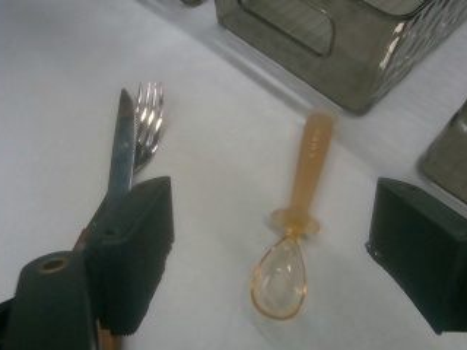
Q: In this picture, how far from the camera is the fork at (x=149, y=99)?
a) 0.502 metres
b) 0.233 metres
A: b) 0.233 metres
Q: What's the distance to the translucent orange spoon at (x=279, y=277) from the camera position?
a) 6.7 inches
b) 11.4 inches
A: a) 6.7 inches
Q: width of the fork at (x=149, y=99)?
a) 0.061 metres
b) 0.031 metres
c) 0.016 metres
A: c) 0.016 metres
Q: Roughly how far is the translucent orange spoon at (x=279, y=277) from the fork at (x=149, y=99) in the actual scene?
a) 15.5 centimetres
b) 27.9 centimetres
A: a) 15.5 centimetres
